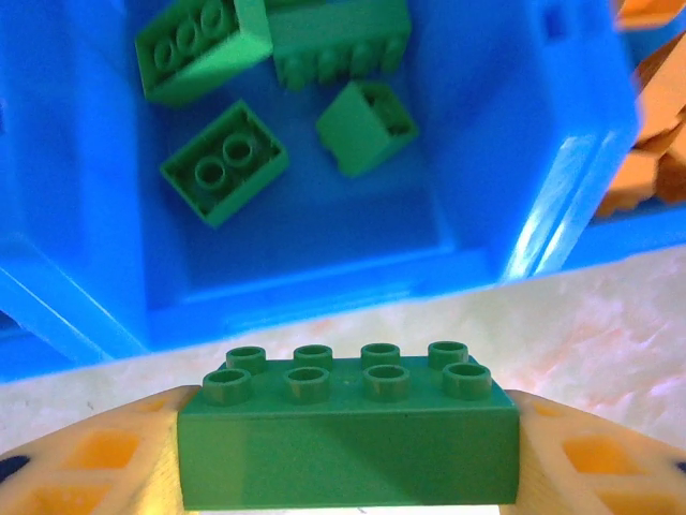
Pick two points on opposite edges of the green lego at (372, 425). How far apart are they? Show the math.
Physical size ≈ 5.9 cm
Opposite edges: (177, 429), (519, 422)
Apparent size = √((519 - 177)² + (429 - 422)²) = 342 px
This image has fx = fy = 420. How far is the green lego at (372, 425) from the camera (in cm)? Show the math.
Depth = focal length × physical size / apparent size = 420 × 5.9 / 342 = 7.2 cm
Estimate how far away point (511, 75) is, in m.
0.122
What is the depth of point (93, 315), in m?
0.123
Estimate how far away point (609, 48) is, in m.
0.107
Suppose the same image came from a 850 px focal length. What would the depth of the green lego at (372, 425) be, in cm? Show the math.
Depth = focal length × physical size / apparent size = 850 × 5.9 / 342 = 14.7 cm
